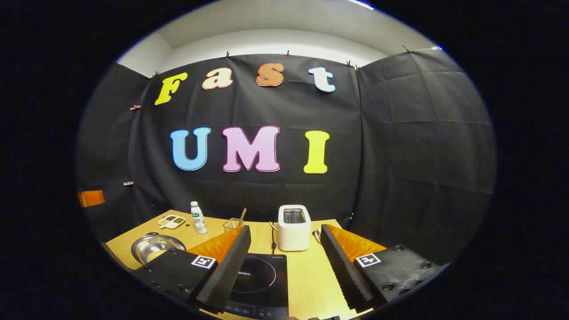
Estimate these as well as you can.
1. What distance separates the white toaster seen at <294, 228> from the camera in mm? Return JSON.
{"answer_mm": 488}
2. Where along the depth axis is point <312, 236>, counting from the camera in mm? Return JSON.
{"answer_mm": 622}
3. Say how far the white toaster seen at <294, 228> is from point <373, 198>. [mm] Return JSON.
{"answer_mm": 749}
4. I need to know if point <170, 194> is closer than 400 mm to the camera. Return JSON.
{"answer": false}
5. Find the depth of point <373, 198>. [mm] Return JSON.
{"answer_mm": 892}
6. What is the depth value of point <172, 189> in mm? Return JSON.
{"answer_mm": 833}
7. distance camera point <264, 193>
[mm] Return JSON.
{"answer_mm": 962}
